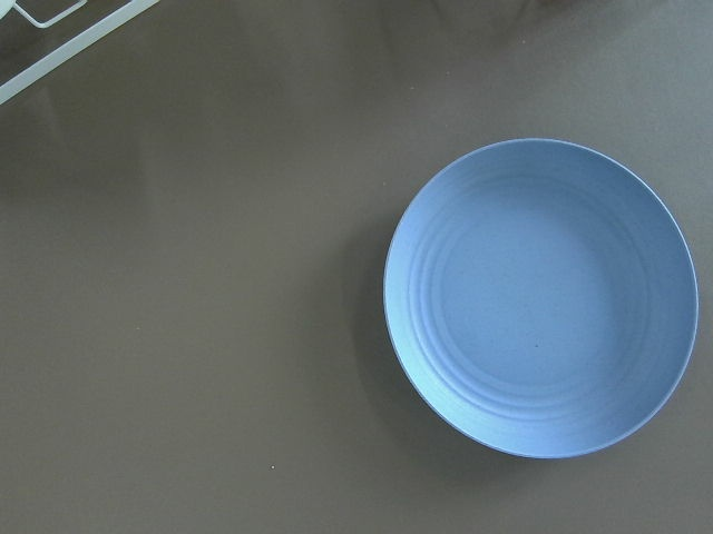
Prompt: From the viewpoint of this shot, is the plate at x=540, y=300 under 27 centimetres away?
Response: no

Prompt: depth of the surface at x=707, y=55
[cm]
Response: 42.3 centimetres

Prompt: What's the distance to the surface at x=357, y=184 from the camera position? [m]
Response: 0.395 metres

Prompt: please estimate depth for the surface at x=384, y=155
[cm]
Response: 39.9 centimetres

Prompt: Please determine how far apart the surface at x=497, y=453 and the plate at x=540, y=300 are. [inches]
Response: 4.6 inches

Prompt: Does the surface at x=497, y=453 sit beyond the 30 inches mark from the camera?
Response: no

